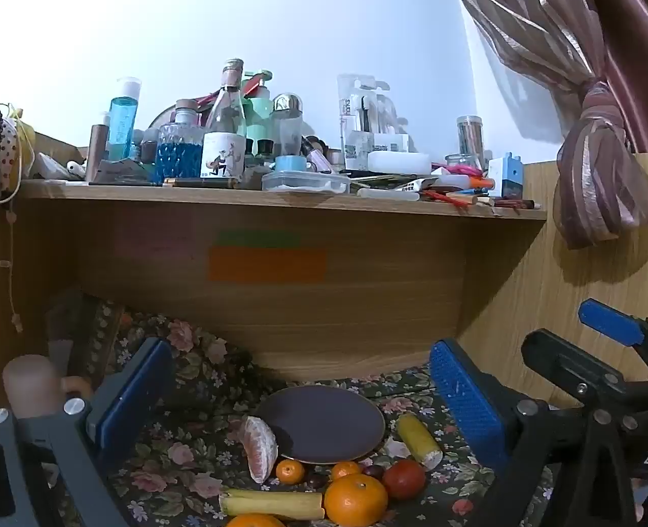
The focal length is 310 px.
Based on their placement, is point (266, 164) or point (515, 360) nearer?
point (266, 164)

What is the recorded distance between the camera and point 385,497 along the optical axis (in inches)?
9.64

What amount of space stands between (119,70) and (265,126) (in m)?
0.336

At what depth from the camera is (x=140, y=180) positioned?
11.94 inches

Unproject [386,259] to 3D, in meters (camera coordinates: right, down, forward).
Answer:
(0.117, -0.007, 0.575)

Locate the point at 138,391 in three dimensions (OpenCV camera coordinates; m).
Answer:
(-0.052, 0.038, 0.073)

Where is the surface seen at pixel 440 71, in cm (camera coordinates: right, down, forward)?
(26.8, -41.7, 56.4)

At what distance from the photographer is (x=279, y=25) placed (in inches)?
18.44

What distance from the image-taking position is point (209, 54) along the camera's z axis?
447 millimetres

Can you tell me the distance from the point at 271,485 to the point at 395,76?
0.711 metres

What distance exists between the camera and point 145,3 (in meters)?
0.385

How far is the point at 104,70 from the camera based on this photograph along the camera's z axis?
15.56 inches

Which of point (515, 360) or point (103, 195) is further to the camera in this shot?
point (515, 360)

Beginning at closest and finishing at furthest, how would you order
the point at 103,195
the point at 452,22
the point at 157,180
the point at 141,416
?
the point at 141,416
the point at 103,195
the point at 157,180
the point at 452,22

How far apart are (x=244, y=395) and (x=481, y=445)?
18.42 inches

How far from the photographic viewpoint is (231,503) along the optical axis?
0.757ft

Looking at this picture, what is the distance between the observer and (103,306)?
33.3cm

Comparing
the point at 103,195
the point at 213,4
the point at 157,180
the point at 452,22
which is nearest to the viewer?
the point at 103,195

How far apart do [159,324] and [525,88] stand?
0.757 m

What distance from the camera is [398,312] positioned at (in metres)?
0.599

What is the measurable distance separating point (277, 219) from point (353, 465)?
0.389m

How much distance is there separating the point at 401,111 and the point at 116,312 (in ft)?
1.972

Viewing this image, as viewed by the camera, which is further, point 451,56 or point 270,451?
point 451,56
